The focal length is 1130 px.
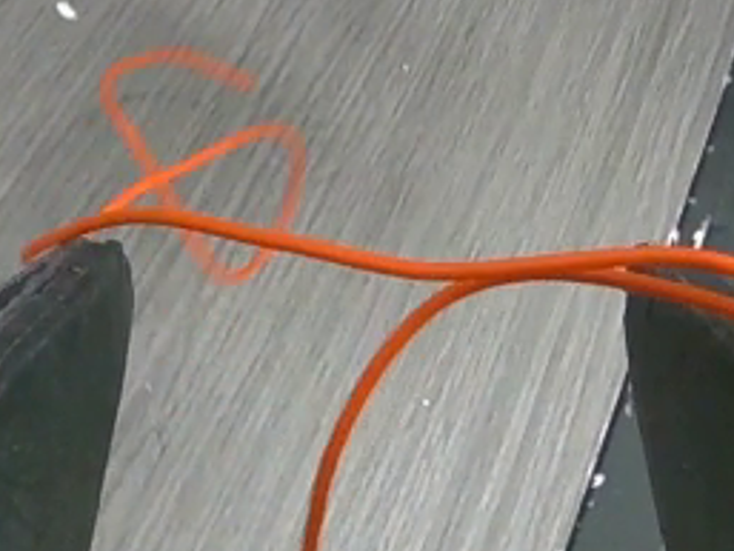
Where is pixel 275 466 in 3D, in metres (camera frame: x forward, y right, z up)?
(0.276, -0.022, -0.045)

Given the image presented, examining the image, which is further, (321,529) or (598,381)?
(598,381)

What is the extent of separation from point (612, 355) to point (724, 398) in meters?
0.23

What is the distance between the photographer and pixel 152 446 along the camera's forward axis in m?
0.26

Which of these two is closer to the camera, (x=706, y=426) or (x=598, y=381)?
(x=706, y=426)

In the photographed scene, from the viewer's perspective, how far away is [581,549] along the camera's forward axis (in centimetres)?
31.7

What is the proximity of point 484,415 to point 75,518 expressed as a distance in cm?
19.1

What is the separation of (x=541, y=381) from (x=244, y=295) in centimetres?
9.3

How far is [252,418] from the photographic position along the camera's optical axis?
0.28 metres

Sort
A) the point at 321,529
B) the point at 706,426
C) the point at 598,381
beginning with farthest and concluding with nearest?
the point at 598,381
the point at 321,529
the point at 706,426

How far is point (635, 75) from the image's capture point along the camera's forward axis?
0.36 metres

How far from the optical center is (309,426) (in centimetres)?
28.2

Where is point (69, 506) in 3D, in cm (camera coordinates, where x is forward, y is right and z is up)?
(12.6, -3.2, -2.5)

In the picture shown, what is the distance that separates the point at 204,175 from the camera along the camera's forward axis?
0.911 ft

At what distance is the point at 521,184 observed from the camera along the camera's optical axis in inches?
12.97

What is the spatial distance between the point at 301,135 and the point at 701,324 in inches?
7.52

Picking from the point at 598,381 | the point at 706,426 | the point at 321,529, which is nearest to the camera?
the point at 706,426

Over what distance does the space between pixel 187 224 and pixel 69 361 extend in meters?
0.15

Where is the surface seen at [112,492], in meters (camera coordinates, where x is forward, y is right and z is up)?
(0.255, -0.055, -0.047)

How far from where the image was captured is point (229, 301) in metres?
0.28

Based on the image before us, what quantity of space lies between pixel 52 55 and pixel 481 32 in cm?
13.0

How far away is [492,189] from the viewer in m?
0.32

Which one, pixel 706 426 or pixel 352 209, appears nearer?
pixel 706 426
